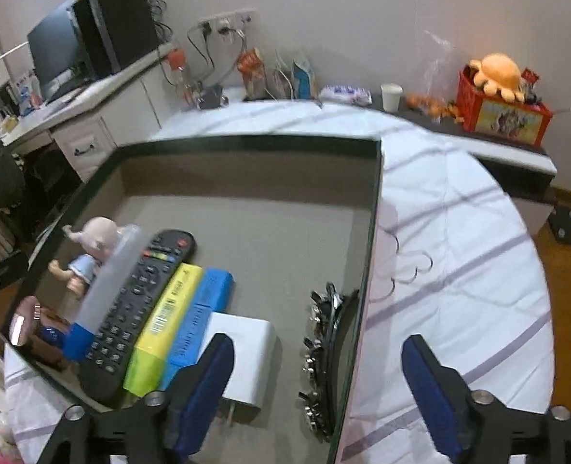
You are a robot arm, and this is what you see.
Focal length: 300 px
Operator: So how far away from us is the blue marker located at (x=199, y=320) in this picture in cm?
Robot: 19.0
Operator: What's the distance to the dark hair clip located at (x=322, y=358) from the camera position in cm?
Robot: 16.4
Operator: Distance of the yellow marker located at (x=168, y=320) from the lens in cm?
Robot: 19.2
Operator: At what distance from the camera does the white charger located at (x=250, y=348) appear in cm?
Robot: 16.4
